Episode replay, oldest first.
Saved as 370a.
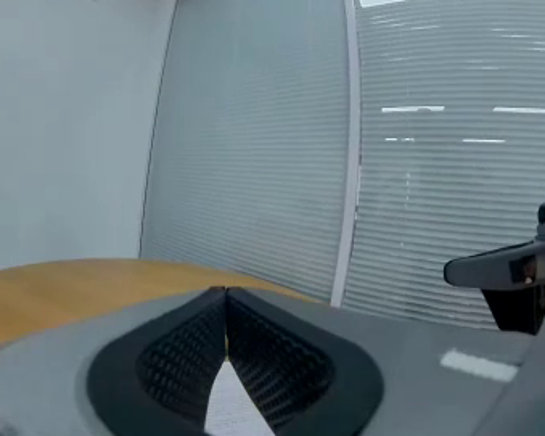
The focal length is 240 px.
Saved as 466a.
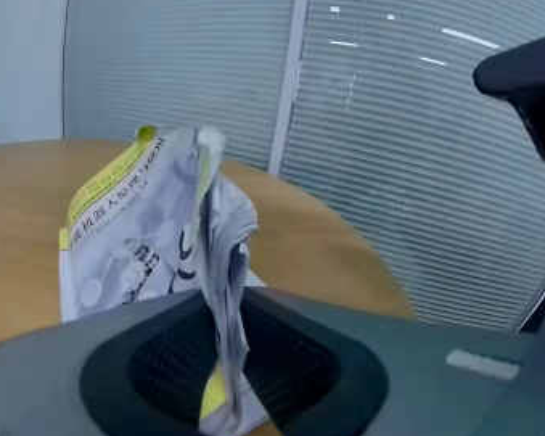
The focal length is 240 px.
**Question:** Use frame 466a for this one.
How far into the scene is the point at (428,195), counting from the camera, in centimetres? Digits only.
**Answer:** 66

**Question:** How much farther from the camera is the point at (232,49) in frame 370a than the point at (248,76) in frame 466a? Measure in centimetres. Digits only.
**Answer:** 34

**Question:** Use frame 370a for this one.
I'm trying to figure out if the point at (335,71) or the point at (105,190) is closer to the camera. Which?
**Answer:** point at (335,71)

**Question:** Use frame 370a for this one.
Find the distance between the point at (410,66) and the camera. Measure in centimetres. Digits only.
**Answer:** 66

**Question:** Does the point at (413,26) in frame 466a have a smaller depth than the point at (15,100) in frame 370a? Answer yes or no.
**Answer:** Yes.

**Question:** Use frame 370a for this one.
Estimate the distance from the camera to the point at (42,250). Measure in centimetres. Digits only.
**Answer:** 92

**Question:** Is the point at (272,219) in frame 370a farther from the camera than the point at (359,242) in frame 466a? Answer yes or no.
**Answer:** Yes.

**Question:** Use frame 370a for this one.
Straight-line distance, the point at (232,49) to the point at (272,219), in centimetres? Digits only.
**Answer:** 84

